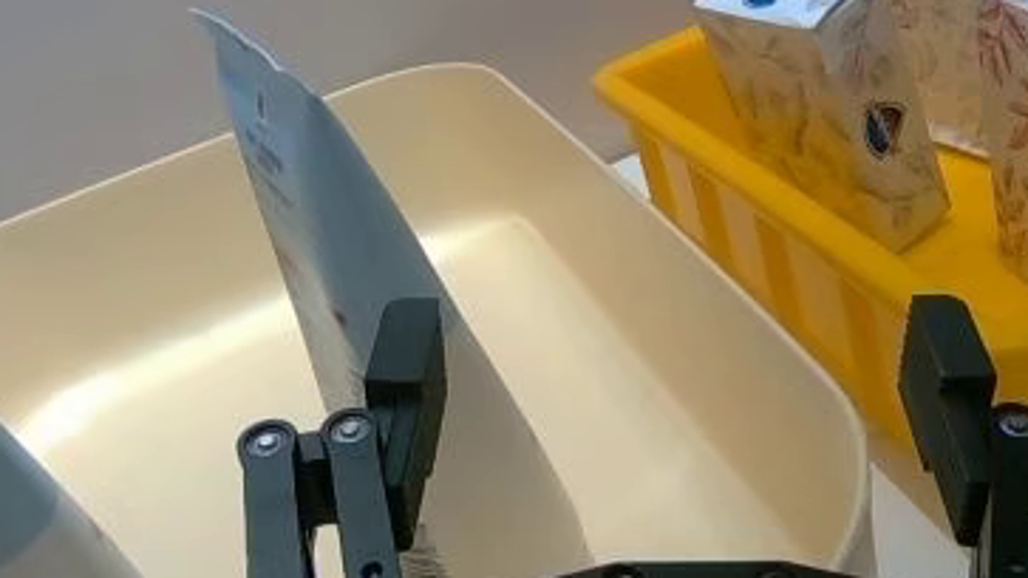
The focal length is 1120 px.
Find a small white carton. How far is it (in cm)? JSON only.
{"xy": [819, 83], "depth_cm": 35.5}
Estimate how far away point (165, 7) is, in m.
0.436
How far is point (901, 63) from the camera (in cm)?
36.9
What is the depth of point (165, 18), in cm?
43.7
